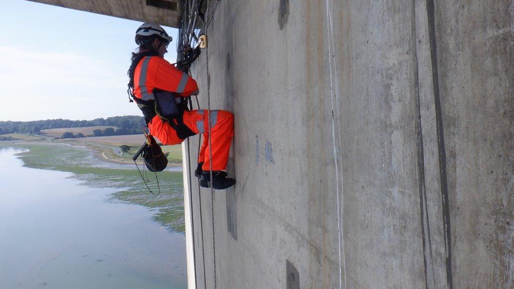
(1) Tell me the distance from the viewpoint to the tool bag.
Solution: 3.22 meters
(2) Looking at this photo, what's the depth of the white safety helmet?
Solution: 2.85 meters
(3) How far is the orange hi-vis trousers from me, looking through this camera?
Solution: 2.79 meters
